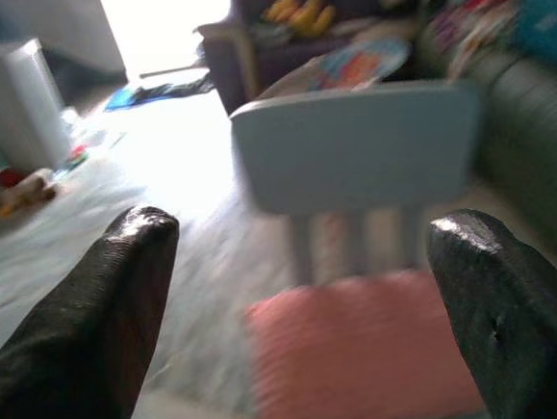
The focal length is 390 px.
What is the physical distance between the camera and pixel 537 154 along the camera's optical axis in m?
0.975

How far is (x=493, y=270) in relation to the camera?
0.075 meters

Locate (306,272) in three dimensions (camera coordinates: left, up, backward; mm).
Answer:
(-48, -107, -675)

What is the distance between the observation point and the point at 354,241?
659 millimetres

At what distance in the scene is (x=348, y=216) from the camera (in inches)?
25.46

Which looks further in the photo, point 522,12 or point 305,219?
point 522,12

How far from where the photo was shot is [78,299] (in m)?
0.064

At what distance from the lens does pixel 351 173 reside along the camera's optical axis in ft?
1.967

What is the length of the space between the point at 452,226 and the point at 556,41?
116.2cm

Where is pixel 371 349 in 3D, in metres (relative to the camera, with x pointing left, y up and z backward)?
(-0.129, -0.192, -0.544)

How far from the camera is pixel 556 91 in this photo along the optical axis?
93.6 centimetres

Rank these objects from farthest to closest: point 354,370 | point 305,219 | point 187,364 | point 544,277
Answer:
point 187,364, point 305,219, point 354,370, point 544,277

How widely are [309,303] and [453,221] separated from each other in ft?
1.763

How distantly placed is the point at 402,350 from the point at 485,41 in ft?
3.607

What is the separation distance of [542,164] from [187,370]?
100.1cm

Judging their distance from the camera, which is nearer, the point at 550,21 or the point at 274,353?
the point at 274,353

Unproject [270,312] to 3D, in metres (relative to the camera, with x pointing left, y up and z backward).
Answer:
(0.012, -0.162, -0.621)

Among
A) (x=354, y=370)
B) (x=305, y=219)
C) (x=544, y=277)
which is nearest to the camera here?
(x=544, y=277)

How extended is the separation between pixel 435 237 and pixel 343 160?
19.51 inches

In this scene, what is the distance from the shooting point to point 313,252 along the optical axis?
673 millimetres

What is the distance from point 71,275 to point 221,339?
0.995 meters

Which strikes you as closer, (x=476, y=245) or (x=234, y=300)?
(x=476, y=245)

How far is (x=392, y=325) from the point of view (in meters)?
0.569
